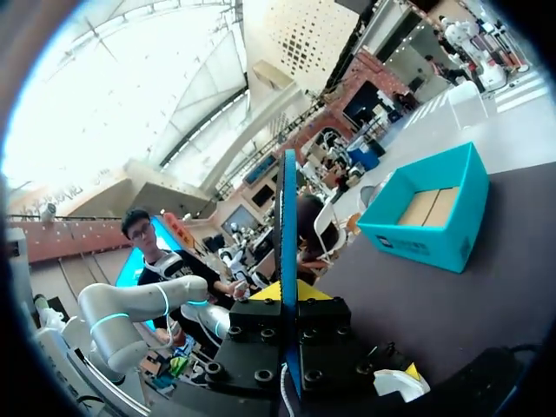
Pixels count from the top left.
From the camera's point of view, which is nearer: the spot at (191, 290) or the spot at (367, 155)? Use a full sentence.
Looking at the spot at (191, 290) and the spot at (367, 155), the camera sits closer to the spot at (191, 290).
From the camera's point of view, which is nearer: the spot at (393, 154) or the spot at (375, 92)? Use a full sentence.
Looking at the spot at (393, 154) and the spot at (375, 92), the camera sits closer to the spot at (393, 154).
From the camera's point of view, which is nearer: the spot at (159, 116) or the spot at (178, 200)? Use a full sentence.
Looking at the spot at (159, 116) and the spot at (178, 200), the camera sits closer to the spot at (159, 116).
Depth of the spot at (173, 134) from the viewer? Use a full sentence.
The spot at (173, 134) is at a depth of 555 centimeters.
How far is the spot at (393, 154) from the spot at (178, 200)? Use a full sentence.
The 3D distance between the spot at (393, 154) and the spot at (178, 200) comes to 755 centimeters.
